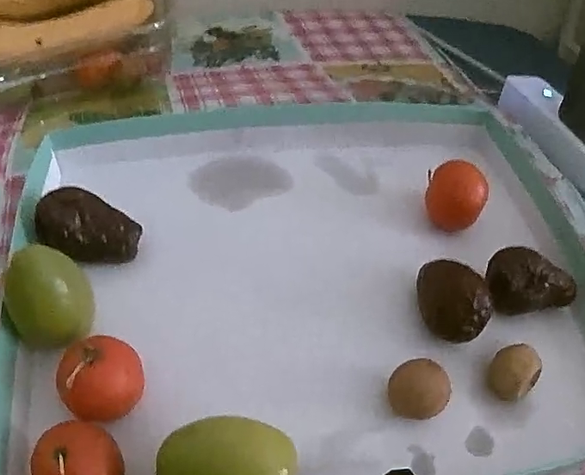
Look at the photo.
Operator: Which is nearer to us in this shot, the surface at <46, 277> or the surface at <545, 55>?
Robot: The surface at <46, 277>
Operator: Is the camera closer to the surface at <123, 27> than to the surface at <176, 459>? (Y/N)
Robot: N
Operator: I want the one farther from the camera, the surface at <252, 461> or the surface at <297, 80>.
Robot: The surface at <297, 80>
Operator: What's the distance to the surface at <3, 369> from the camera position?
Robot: About 18.9cm
